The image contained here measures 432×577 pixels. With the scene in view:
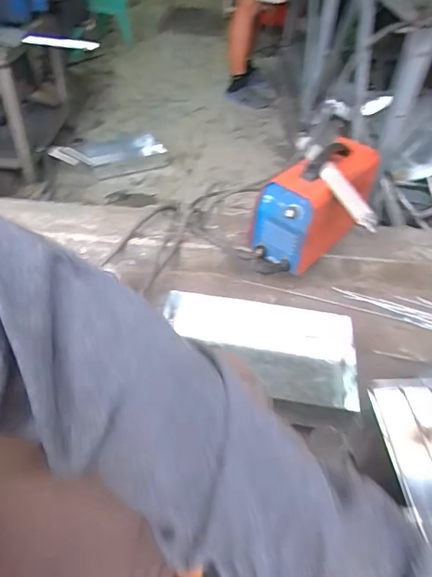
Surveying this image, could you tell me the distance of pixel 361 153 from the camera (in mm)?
1031

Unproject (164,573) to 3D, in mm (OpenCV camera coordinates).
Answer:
(-36, 198, 299)

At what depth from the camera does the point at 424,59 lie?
1100mm

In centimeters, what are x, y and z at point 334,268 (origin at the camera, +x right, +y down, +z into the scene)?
(30.2, -5.1, 109.8)

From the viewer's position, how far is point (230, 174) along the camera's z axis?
2.19 m

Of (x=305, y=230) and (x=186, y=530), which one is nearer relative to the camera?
(x=186, y=530)

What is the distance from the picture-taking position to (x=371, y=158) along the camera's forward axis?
3.424ft

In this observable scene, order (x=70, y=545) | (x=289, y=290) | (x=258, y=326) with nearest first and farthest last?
(x=70, y=545), (x=258, y=326), (x=289, y=290)

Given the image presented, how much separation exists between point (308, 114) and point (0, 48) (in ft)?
4.65

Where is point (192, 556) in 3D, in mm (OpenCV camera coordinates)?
(-11, 121, 193)

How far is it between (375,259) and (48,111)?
1831 millimetres

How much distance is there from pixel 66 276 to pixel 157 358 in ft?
0.19

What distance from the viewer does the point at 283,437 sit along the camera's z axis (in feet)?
0.69

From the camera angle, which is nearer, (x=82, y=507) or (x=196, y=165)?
(x=82, y=507)

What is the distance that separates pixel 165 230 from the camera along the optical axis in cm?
112.1

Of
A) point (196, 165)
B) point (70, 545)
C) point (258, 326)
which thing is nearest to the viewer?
point (70, 545)

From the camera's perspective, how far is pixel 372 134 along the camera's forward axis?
173.4 centimetres

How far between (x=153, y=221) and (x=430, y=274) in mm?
726

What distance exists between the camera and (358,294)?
111.9cm

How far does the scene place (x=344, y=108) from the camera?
6.393ft

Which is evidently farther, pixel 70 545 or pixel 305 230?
pixel 305 230

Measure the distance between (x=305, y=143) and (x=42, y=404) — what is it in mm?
960
